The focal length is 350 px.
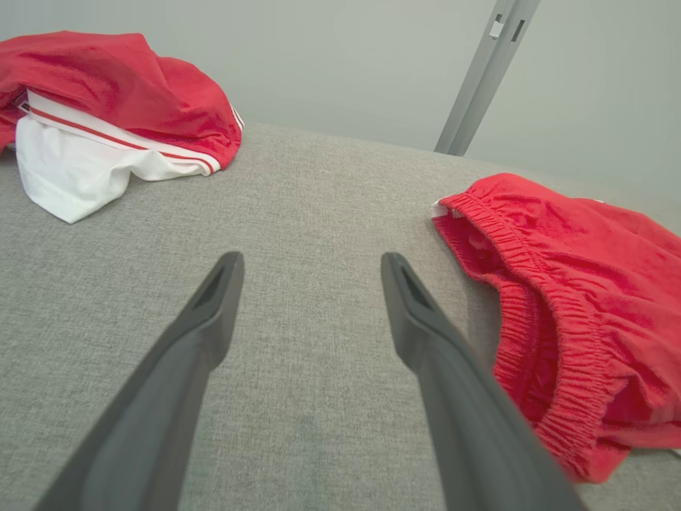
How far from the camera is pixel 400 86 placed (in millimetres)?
657

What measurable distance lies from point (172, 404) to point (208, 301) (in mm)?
27

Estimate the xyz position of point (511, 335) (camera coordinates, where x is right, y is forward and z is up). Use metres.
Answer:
(0.088, 0.190, -0.041)

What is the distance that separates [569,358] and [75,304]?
23.9cm

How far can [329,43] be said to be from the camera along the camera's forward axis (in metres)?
0.60

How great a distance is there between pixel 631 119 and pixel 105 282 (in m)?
0.95

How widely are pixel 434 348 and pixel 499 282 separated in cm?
14.6

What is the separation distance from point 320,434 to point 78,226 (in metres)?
0.19

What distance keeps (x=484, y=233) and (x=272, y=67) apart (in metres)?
0.56

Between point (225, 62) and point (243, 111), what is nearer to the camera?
point (225, 62)

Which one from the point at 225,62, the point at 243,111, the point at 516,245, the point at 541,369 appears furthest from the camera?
the point at 243,111

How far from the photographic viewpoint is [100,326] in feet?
0.54

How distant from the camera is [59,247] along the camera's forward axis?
190mm

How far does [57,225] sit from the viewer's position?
0.20 meters

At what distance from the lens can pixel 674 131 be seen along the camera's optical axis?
756 mm

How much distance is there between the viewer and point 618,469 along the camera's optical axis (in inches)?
7.11

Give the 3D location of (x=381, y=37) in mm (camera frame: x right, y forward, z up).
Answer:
(71, 598, 380)

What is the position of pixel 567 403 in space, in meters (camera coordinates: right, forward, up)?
(0.092, 0.152, -0.060)

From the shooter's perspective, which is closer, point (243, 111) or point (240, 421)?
point (240, 421)

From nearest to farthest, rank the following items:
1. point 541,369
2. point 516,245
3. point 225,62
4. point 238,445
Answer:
point 238,445, point 541,369, point 516,245, point 225,62

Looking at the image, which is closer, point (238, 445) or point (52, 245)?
point (238, 445)

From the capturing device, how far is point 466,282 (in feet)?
0.80

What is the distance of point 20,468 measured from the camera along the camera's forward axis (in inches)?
4.69
